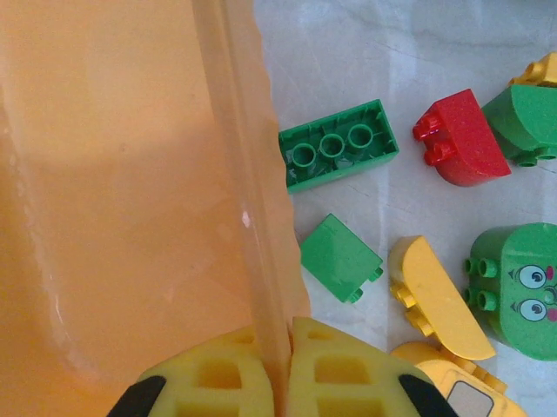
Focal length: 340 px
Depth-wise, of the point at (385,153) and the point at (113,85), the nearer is the point at (113,85).
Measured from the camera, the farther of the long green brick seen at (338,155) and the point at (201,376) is the long green brick seen at (338,155).
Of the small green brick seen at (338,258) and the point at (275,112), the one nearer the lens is the small green brick seen at (338,258).
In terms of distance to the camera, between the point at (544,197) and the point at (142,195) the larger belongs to the point at (544,197).
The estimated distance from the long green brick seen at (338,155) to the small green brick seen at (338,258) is 2.2 inches.
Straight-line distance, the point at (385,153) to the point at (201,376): 5.8 inches.
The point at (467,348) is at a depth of 6.2 inches.
